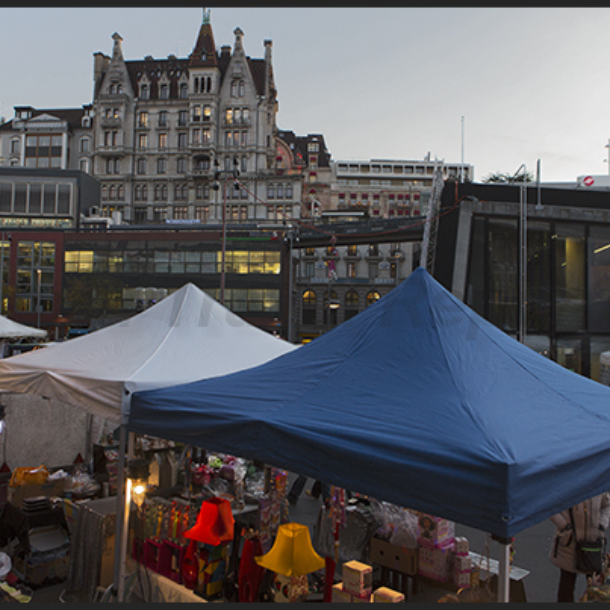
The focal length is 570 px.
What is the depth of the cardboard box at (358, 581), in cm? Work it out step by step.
Opposite edges: (357, 561), (357, 597)
True size ≈ 33.3 cm
Size in the image = 597 − 561 = 36 px
Depth = focal length × true size ÷ size in the image = 570 × 33.3 ÷ 36 = 527.2 cm
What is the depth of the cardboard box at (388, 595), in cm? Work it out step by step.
Opposite edges: (372, 594), (404, 594)
True size ≈ 28.9 cm
Size in the image = 404 − 372 = 32 px
Depth = focal length × true size ÷ size in the image = 570 × 28.9 ÷ 32 = 514.8 cm
